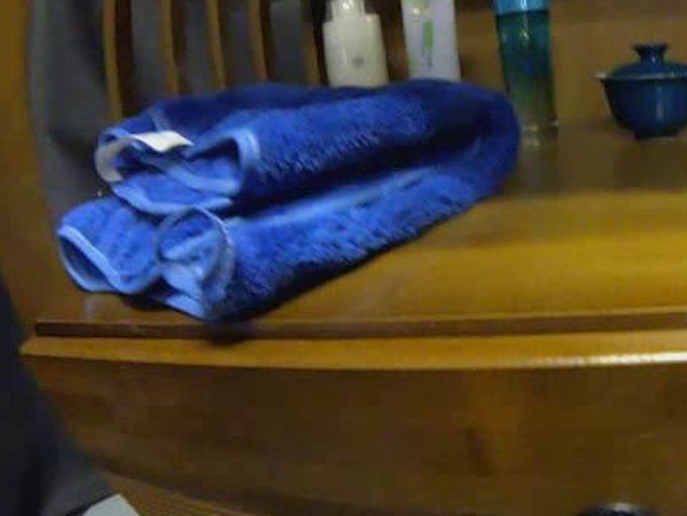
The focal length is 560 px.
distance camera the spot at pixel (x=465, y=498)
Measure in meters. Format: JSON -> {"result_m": 0.139}
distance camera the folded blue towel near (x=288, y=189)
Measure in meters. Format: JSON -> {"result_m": 0.198}
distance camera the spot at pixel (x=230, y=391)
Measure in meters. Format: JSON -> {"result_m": 0.165}
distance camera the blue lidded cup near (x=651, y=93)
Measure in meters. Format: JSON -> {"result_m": 0.283}
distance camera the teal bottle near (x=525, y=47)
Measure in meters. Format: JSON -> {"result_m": 0.341}
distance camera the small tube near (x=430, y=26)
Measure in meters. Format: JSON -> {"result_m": 0.364}
